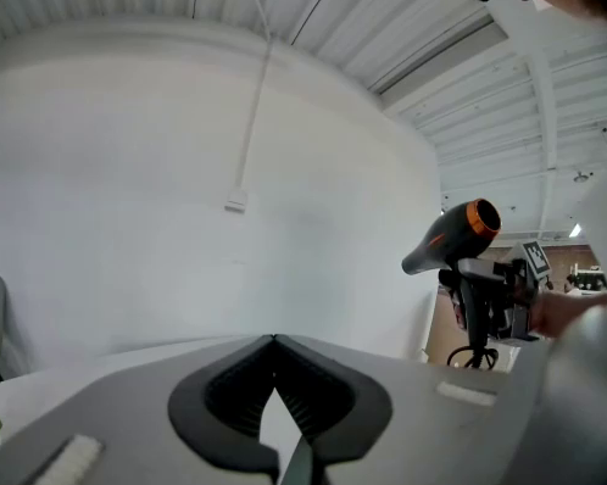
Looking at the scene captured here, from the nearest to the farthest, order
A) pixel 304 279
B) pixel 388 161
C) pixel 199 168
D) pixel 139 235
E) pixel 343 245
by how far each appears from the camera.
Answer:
pixel 139 235
pixel 199 168
pixel 304 279
pixel 343 245
pixel 388 161

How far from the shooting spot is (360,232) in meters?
1.091

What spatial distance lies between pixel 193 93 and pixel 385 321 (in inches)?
69.76

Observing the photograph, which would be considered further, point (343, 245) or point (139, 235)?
point (343, 245)

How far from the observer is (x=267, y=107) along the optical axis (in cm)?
83.7

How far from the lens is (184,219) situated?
640 mm

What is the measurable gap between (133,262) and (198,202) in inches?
14.04

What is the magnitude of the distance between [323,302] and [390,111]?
158.5 cm

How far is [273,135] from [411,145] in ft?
4.594

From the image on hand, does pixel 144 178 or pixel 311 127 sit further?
pixel 311 127

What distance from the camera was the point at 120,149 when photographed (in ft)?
1.641

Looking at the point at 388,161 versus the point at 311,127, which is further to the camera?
the point at 388,161

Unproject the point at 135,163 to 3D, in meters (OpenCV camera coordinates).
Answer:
(-0.671, -0.335, 0.539)

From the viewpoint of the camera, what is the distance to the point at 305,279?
89.5 cm

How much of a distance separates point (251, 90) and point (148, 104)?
0.524 meters

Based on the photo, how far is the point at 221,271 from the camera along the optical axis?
70.4 centimetres

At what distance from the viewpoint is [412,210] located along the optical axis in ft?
4.658

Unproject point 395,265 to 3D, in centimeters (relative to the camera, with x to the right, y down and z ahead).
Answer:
(65.8, 15.6, 126.2)

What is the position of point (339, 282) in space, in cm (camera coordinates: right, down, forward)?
(20.0, 21.7, 99.9)

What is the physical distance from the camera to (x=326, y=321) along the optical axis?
0.948 meters

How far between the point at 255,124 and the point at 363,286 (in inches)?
42.45

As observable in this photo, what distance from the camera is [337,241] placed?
1000 mm

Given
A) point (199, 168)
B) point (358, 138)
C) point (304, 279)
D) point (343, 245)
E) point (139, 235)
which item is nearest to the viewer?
point (139, 235)
